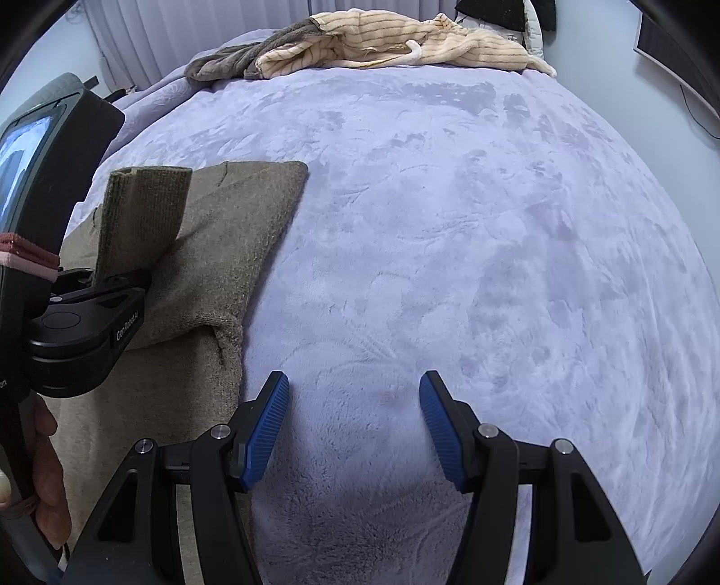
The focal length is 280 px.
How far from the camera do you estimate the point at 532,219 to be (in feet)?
0.554

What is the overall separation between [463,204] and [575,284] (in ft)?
0.324

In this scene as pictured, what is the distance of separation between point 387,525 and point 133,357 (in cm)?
17.3

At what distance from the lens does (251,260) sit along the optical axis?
0.148 metres

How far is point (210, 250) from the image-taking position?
0.521 feet

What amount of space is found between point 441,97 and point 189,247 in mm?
329

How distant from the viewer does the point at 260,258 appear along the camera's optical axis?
0.152 metres

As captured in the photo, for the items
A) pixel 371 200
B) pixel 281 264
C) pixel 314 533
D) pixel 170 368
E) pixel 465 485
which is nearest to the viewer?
pixel 465 485

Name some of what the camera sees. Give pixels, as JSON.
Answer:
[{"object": "grey garment", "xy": [234, 61]}]

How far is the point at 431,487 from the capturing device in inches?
3.87

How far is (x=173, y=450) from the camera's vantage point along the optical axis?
66mm

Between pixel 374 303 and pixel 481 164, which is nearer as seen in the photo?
pixel 374 303

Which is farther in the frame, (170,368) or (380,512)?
(170,368)

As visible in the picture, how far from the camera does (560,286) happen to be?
0.143m

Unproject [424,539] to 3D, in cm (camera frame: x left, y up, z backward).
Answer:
(-3.1, -10.1, -8.6)

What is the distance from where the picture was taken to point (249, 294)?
144 millimetres

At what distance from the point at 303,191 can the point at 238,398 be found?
0.508 ft

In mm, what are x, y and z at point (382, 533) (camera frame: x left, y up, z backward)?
(-13, -97, -89)
